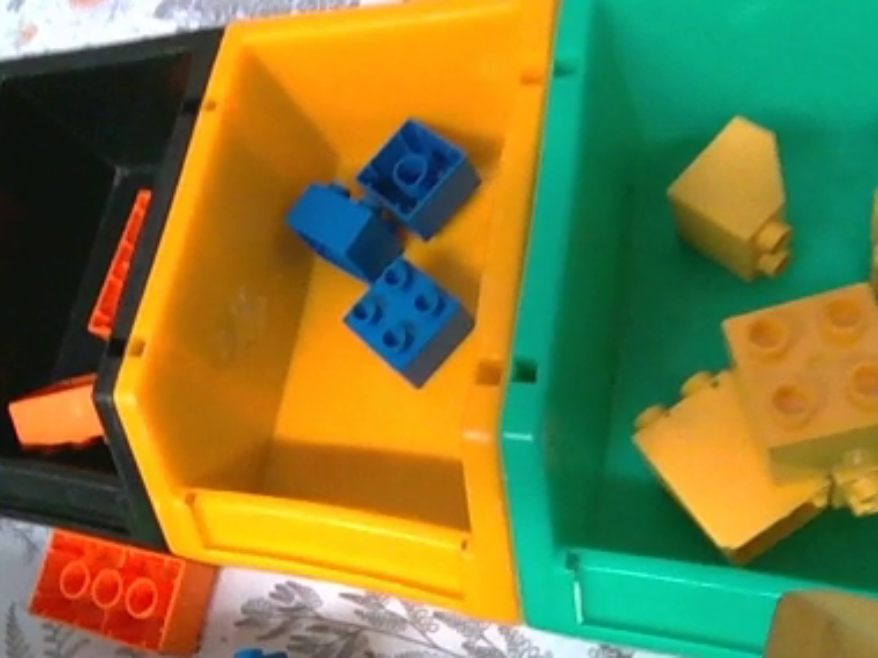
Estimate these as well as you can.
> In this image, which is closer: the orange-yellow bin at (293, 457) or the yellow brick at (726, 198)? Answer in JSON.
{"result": "yellow brick"}
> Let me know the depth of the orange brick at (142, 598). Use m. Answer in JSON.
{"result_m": 0.317}
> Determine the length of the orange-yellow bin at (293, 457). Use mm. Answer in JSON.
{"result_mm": 180}
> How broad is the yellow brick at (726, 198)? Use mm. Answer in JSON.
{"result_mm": 30}
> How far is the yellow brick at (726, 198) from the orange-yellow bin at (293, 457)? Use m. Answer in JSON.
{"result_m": 0.169}
